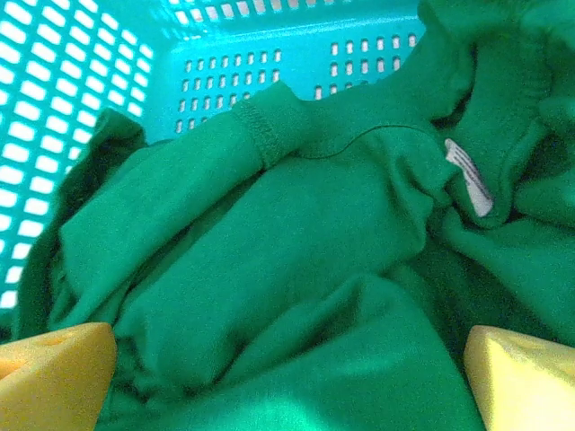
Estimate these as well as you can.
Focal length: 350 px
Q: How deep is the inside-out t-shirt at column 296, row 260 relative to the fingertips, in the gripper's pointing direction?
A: 2.8 centimeters.
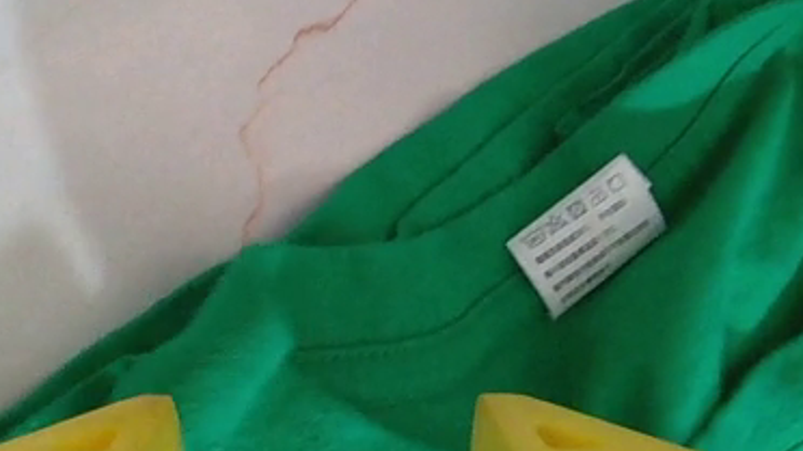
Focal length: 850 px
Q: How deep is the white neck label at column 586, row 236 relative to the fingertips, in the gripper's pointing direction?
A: 7.8 centimeters.
